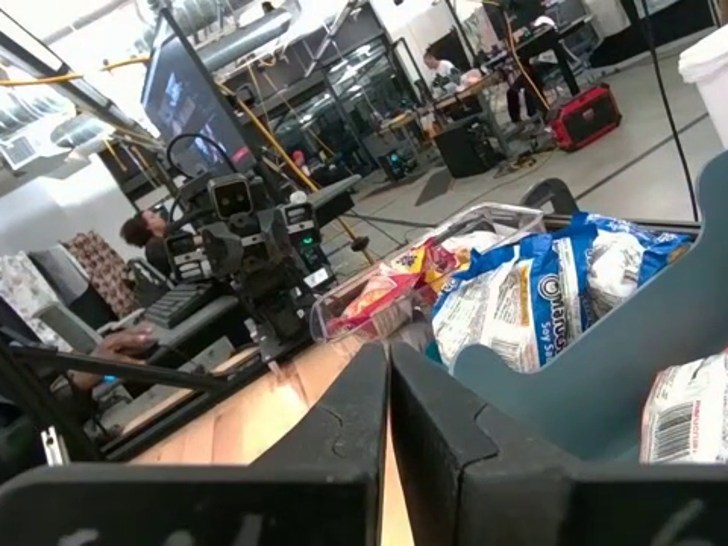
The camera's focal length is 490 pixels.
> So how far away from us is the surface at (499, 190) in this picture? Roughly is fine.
4.0m.
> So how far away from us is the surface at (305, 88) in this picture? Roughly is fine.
5.2m.
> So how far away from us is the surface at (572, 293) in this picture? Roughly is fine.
0.3m.
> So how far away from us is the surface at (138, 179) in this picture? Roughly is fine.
4.7m.
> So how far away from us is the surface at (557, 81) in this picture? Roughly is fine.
4.5m.
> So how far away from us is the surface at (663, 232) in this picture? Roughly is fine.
0.4m.
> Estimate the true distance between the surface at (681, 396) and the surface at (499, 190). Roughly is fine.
4.0m.
